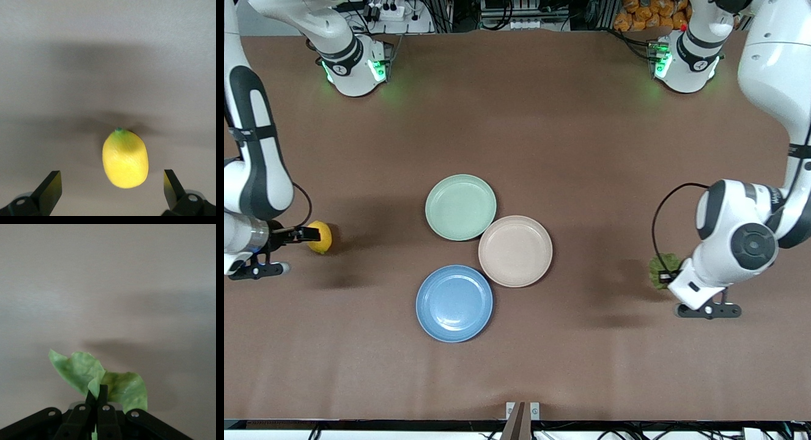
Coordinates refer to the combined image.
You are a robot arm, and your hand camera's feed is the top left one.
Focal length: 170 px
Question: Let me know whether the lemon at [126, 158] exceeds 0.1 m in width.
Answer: no

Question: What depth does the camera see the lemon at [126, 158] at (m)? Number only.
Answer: 0.211

